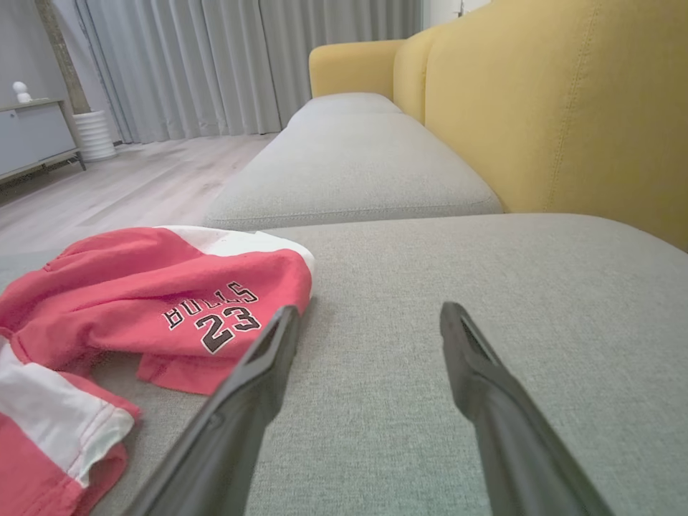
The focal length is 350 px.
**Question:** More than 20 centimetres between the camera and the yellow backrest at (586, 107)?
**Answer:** yes

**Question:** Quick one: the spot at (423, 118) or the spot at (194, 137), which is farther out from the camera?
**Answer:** the spot at (194, 137)

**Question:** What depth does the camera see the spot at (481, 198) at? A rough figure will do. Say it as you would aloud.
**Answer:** sixty-two centimetres

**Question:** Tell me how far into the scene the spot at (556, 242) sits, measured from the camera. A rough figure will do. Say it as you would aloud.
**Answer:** thirty-six centimetres

